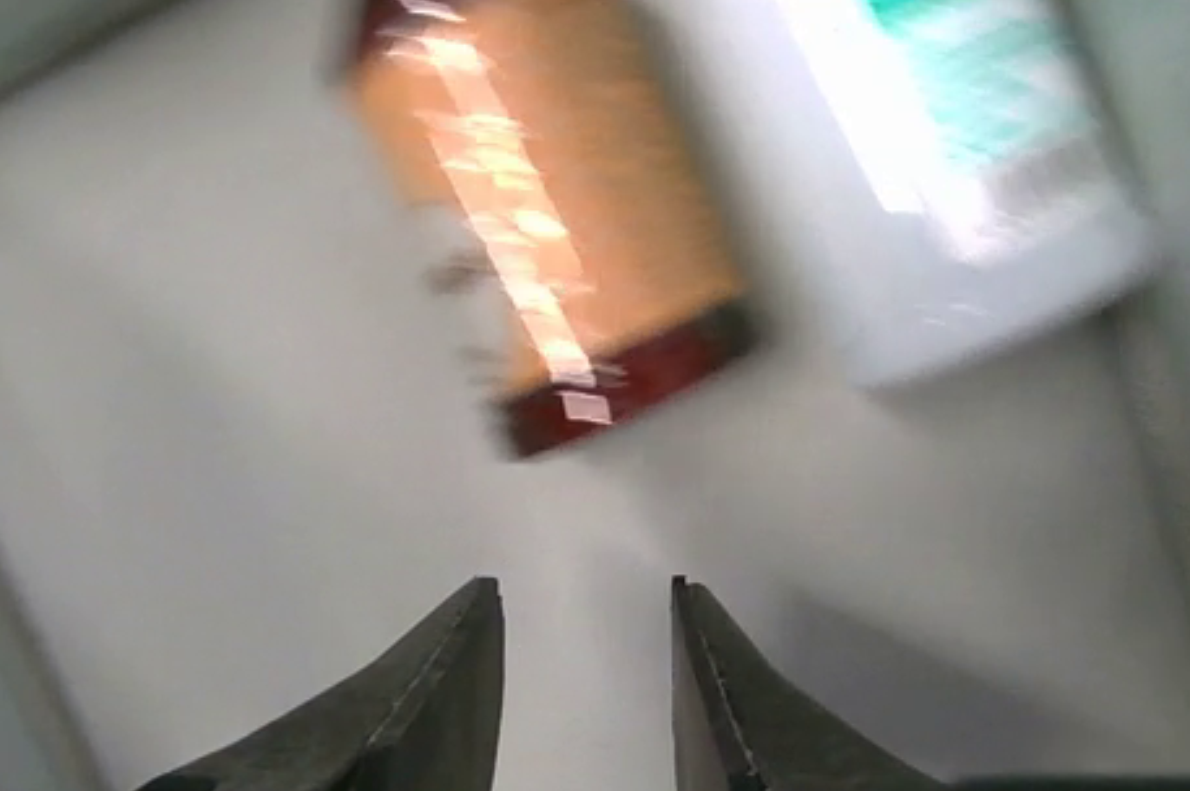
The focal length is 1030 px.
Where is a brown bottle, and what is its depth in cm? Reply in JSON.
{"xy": [516, 115], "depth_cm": 13.4}
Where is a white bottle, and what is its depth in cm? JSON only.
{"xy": [865, 19], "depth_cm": 11.9}
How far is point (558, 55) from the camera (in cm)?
13.1
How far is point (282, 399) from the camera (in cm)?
20.0
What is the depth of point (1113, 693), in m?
0.171
